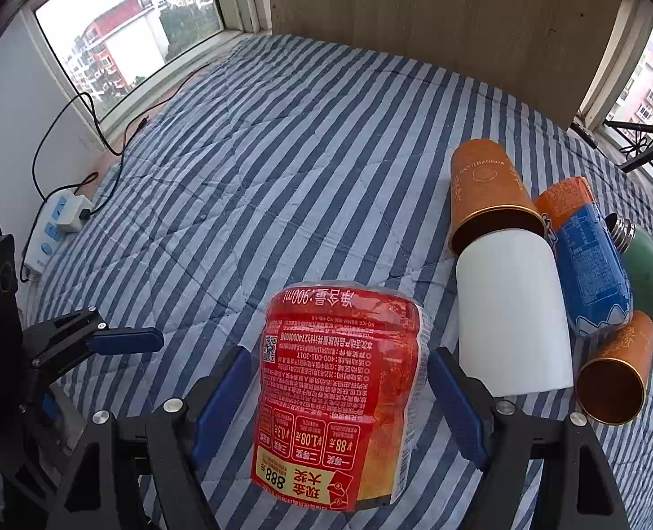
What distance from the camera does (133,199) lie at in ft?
0.828

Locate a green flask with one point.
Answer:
[651, 274]

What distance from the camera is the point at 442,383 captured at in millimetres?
93

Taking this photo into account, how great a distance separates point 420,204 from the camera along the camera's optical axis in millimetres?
219

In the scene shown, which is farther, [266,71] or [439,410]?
[266,71]

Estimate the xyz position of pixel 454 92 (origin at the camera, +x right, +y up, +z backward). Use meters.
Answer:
(0.163, 0.228, -0.283)

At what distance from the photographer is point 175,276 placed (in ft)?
0.683

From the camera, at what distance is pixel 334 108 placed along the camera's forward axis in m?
0.278

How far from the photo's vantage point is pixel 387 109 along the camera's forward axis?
0.274 metres

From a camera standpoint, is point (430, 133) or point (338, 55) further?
point (338, 55)

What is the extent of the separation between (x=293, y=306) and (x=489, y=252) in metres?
0.114

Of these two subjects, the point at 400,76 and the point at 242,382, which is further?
the point at 400,76

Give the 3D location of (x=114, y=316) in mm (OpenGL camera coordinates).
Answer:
(-198, -45, -200)

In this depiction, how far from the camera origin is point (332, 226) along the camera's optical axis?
0.216 metres

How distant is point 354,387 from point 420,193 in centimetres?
18.1

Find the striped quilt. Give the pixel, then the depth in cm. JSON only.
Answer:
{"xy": [256, 180], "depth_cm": 24.1}

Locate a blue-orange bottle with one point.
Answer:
(589, 261)

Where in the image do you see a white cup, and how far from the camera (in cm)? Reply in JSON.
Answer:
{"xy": [512, 310], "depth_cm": 11.8}

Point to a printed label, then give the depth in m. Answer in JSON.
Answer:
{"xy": [341, 391], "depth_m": 0.094}

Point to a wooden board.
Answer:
(427, 19)

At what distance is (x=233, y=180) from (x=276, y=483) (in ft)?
0.786

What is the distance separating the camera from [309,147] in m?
0.253

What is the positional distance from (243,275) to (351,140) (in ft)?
0.539
